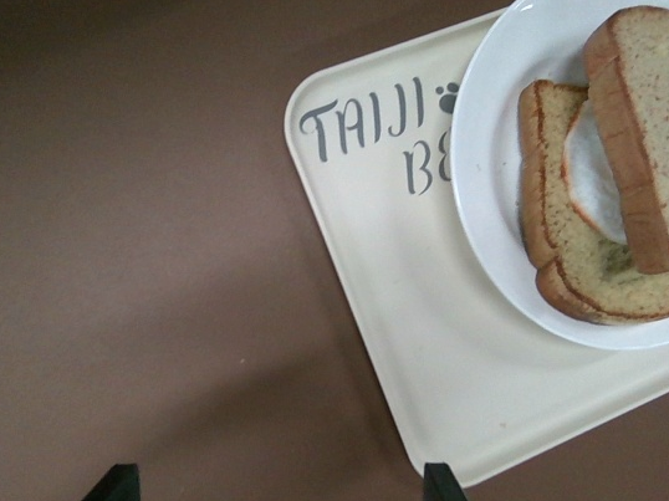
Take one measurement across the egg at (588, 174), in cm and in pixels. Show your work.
Actual span ≈ 6.9 cm
Endpoints: (573, 125), (608, 239)
Apparent span = sqrt((608 - 573)^2 + (239 - 125)^2) = 119 px
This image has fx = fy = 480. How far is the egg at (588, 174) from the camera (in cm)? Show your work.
Depth = focal length * actual span / apparent span = 480 * 6.9 / 119 = 27.8 cm
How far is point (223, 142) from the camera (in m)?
0.278
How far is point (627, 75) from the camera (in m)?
0.237
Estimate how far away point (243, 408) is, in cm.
28.6
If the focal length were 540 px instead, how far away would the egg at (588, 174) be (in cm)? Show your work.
Depth = focal length * actual span / apparent span = 540 * 6.9 / 119 = 31.3 cm
